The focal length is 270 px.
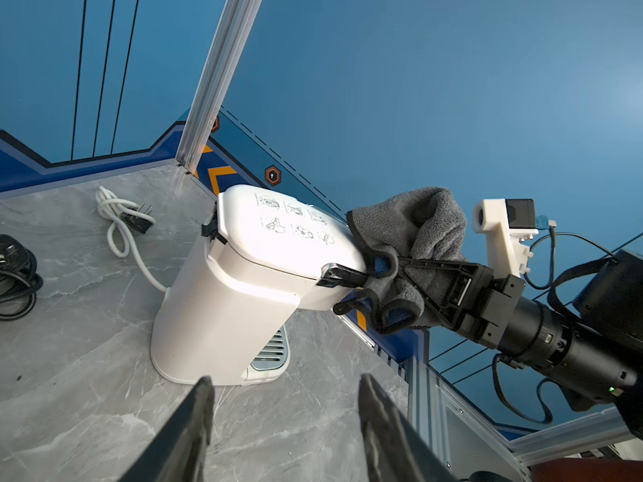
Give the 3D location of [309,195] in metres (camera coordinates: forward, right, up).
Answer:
(0.626, -0.033, 0.099)

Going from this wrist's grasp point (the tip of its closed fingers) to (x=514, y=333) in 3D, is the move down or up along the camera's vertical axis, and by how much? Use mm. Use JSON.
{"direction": "down", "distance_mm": 32}

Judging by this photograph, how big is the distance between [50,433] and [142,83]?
49.8cm

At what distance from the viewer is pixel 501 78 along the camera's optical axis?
46.0 centimetres

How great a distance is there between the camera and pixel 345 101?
53.4 centimetres

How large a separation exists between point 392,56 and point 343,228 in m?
0.344

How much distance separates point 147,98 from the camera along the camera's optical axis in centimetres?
47.7

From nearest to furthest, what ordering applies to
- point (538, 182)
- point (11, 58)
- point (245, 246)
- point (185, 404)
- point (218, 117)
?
point (185, 404)
point (245, 246)
point (11, 58)
point (538, 182)
point (218, 117)

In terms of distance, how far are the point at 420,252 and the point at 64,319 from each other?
416 millimetres

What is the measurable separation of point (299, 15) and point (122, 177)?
17.60 inches

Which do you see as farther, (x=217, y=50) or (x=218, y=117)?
(x=218, y=117)

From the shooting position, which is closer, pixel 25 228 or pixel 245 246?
pixel 245 246

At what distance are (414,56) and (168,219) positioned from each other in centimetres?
51.9

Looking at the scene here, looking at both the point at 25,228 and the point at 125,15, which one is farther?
the point at 125,15

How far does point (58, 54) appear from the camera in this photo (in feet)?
1.025

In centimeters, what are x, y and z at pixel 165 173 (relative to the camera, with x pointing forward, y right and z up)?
(56.4, -35.1, 14.2)

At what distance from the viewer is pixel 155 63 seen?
0.445 meters

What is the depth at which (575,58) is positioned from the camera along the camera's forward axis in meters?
0.432

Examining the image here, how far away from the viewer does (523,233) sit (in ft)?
1.011

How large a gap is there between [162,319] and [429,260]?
12.43 inches

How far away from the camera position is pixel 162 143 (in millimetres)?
589

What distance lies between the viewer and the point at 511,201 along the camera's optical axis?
0.316m

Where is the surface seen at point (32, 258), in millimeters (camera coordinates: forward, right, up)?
(291, -357, -20)

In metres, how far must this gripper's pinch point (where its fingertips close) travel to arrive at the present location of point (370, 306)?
0.226

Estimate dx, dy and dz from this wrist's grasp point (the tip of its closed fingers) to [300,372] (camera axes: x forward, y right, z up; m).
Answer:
(0.356, -0.026, -0.156)

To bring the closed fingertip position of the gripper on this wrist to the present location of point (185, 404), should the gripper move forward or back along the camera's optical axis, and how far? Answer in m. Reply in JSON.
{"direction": "back", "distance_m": 0.020}

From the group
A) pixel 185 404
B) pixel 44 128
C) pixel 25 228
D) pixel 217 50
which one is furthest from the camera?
pixel 217 50
